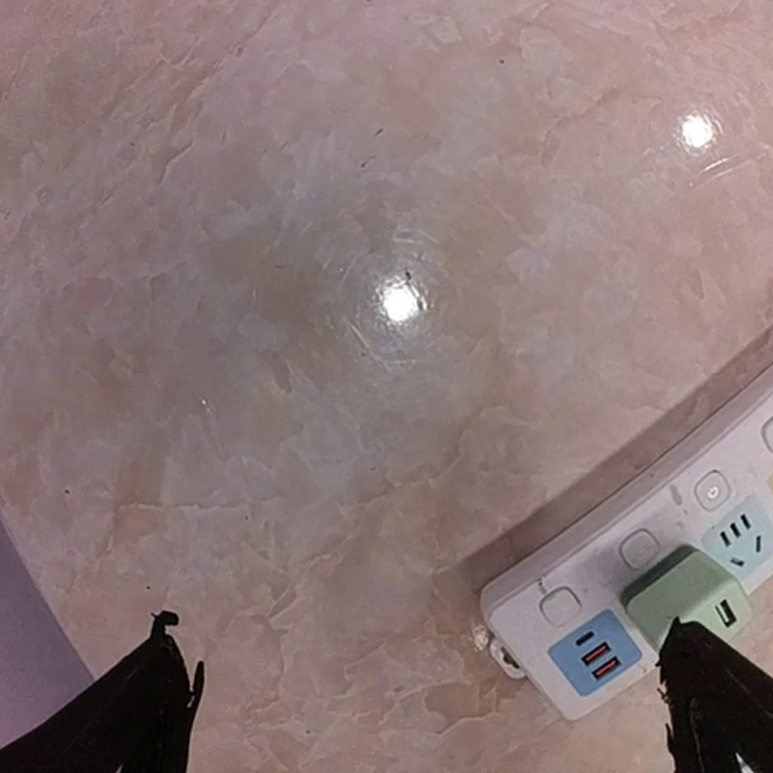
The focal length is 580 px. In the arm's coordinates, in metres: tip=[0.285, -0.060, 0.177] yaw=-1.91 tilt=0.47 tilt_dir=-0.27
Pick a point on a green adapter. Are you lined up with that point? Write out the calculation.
Green adapter: at (688, 587)
Where the gripper would land: (435, 494)
Gap right in the picture ≈ 0.098 m
Gap up in the picture ≈ -0.030 m
Picture right, in the arm's axes = (cos(yaw), sin(yaw)) = (cos(-1.91), sin(-1.91)) = (-0.333, -0.943)
Picture up, in the arm's axes = (-sin(yaw), cos(yaw)) = (0.943, -0.333)
Move = gap right × picture right + gap up × picture up = 0.098 × (-0.333, -0.943) + (-0.030) × (0.943, -0.333) = (-0.061, -0.082) m
Target = tip + move = (0.285, -0.060) + (-0.061, -0.082) = (0.224, -0.142) m
Length of the move = √((-0.061)² + (-0.082)²) = 0.102 m
Lined up (within 0.02 m)? 0.102 ≥ 0.02, so no
